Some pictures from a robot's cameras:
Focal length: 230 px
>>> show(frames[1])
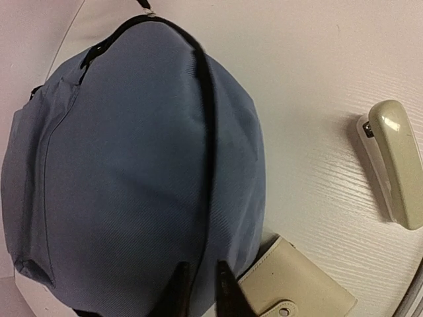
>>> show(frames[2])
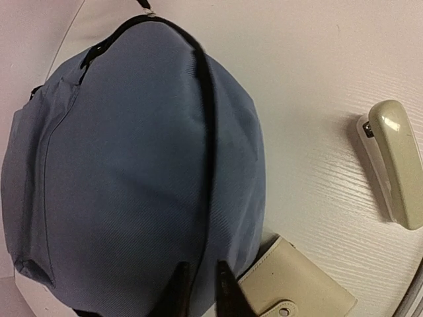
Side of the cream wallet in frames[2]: right.
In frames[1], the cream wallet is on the right.
